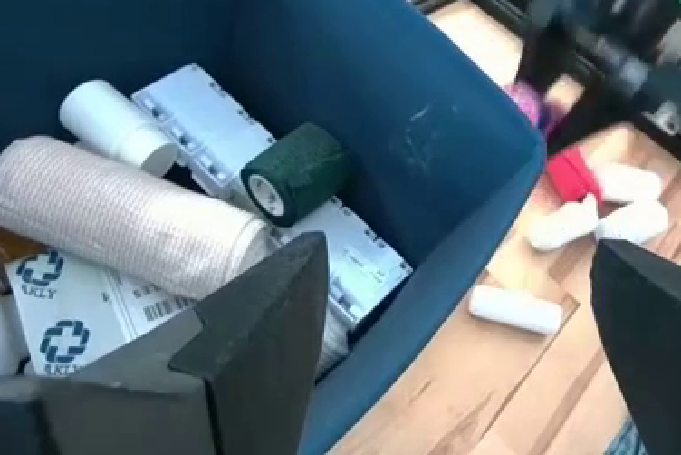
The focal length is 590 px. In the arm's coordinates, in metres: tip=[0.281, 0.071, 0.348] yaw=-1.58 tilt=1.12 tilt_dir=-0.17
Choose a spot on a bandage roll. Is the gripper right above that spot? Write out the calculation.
Bandage roll: pixel (122, 209)
Where the gripper would land: below the picture
Gap right in the picture ≈ -0.110 m
Gap up in the picture ≈ 0.144 m
Picture right, in the arm's axes = (cos(yaw), sin(yaw)) = (cos(-1.58), sin(-1.58)) = (-0.009, -1.000)
Picture up, in the arm's axes = (-sin(yaw), cos(yaw)) = (1.000, -0.009)
Move = gap right · picture right + gap up · picture up = -0.110 · (-0.009, -1.000) + 0.144 · (1.000, -0.009) = (0.145, 0.109) m
Target = tip + move = (0.281, 0.071) + (0.145, 0.109) = (0.426, 0.180) m
Distance to move = √(0.145² + 0.109²) = 0.181 m
Lined up (within 0.02 m)? 0.181 ≥ 0.02, so no
